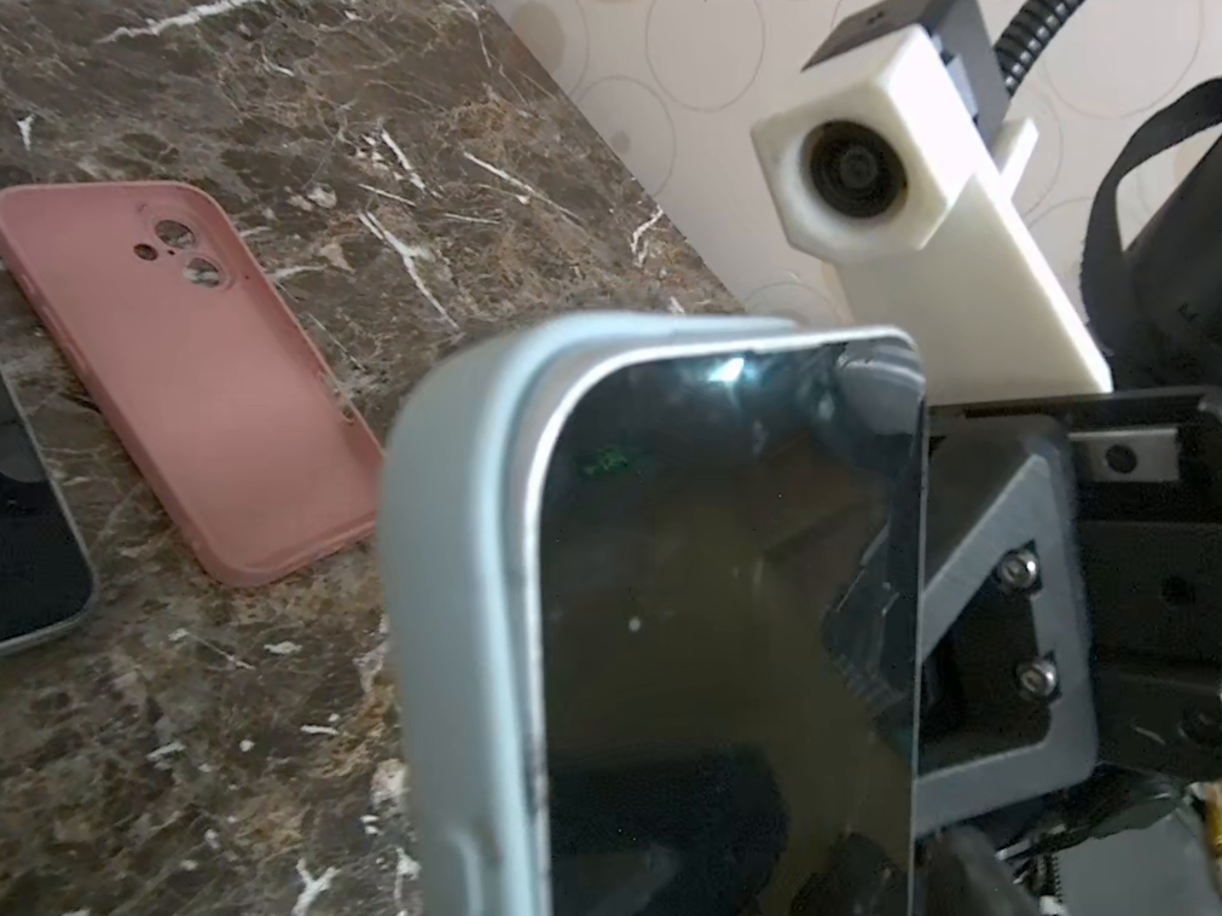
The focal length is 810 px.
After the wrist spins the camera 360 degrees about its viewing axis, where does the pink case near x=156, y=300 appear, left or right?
left
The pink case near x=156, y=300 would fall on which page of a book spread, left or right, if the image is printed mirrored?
right
